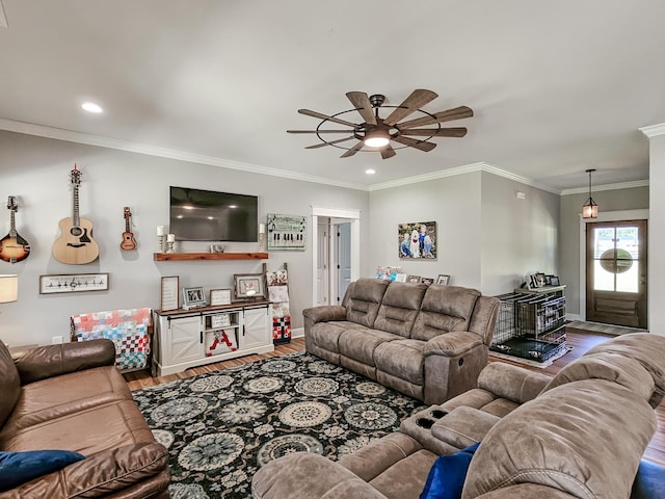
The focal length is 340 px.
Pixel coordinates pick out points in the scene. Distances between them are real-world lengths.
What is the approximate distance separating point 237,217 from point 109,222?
1550 millimetres

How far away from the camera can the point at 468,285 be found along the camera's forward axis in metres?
5.00

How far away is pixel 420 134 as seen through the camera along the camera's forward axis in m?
2.82

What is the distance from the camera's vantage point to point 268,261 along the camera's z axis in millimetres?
5211

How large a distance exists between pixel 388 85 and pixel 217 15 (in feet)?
4.19

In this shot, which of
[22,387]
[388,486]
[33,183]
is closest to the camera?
[388,486]

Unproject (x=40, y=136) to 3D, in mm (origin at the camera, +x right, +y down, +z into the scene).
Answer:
(-3028, -1167, 3482)

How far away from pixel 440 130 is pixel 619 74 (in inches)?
49.8

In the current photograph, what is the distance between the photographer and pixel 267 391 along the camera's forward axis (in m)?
3.35

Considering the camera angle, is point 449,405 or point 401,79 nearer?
point 449,405

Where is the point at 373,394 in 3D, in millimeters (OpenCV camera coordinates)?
(396, 1398, 3244)

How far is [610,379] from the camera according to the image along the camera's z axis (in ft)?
3.56

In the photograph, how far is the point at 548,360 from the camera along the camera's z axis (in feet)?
14.5

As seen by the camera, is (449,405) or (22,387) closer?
(449,405)

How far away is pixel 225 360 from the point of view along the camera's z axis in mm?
4352

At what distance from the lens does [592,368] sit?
1.17 m

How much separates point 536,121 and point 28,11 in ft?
12.9

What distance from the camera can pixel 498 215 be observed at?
5.18m

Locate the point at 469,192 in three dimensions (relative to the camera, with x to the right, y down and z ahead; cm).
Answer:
(203, -84, 500)

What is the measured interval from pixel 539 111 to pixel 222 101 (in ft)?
9.29

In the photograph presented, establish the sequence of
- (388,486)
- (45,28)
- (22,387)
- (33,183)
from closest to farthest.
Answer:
(388,486), (45,28), (22,387), (33,183)

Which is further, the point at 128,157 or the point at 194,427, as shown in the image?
the point at 128,157

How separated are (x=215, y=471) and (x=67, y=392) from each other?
111 cm
